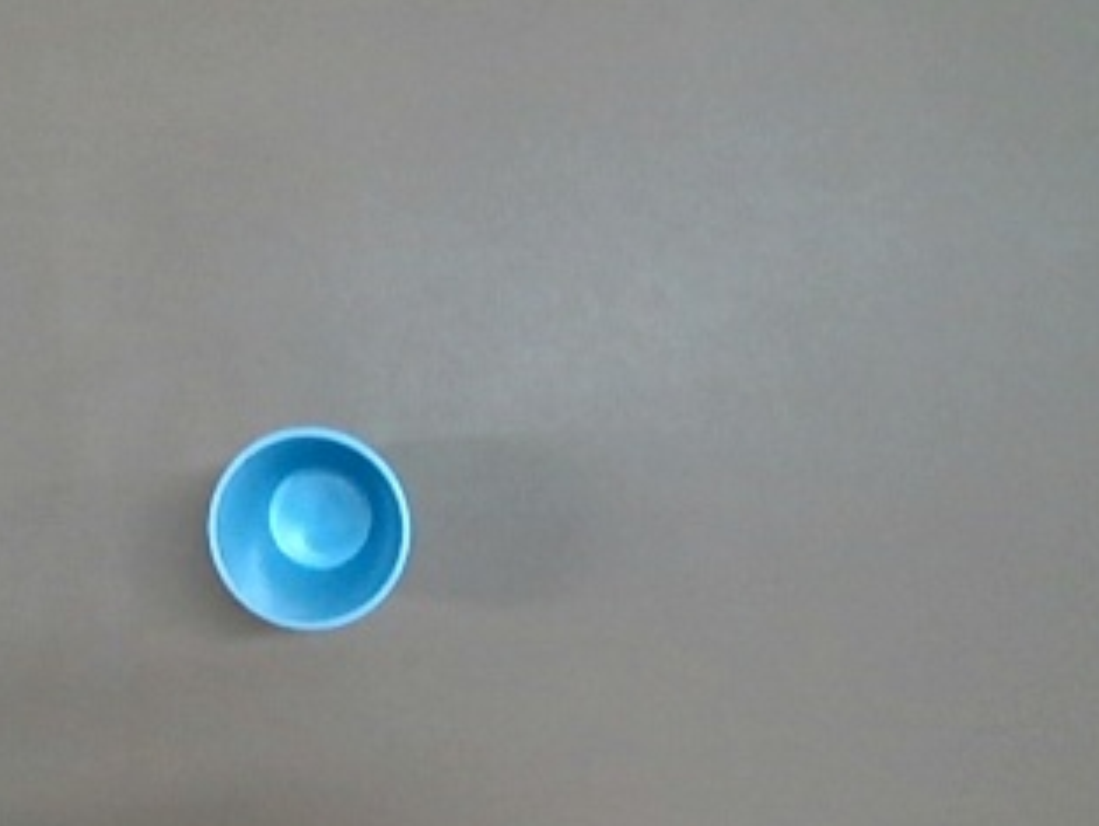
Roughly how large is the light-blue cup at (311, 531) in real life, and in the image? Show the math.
Actual size: about 8.6 cm
Endpoints: (311, 428), (311, 628)
Size in the image = 628 - 428 = 200 px
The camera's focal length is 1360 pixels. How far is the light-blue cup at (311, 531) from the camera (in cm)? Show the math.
Depth = focal length * actual size / size in the image = 1360 * 8.6 / 200 = 58.5 cm
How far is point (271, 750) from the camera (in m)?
0.65
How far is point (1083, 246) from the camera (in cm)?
60.8
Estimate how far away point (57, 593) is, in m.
0.64
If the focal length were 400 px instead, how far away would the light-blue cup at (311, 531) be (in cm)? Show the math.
Depth = focal length * actual size / size in the image = 400 * 8.6 / 200 = 17.2 cm
